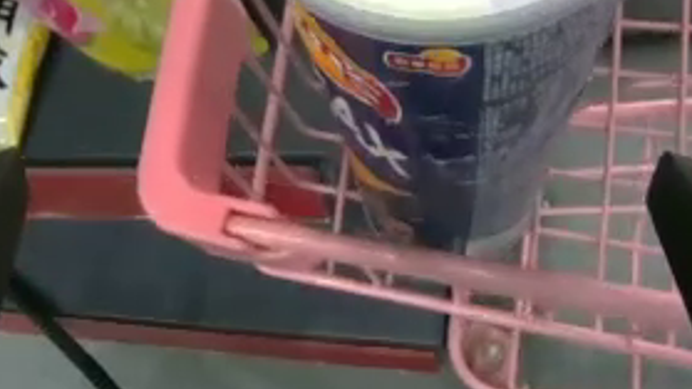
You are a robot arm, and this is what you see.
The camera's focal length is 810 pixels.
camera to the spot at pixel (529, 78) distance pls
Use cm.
13.5 centimetres

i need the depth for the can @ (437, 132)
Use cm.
15.3 centimetres

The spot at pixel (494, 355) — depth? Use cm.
76.5 centimetres

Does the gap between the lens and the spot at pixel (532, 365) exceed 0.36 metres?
yes

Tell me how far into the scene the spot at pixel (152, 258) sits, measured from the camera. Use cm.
90.0 centimetres

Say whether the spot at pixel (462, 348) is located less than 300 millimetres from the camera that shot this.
no

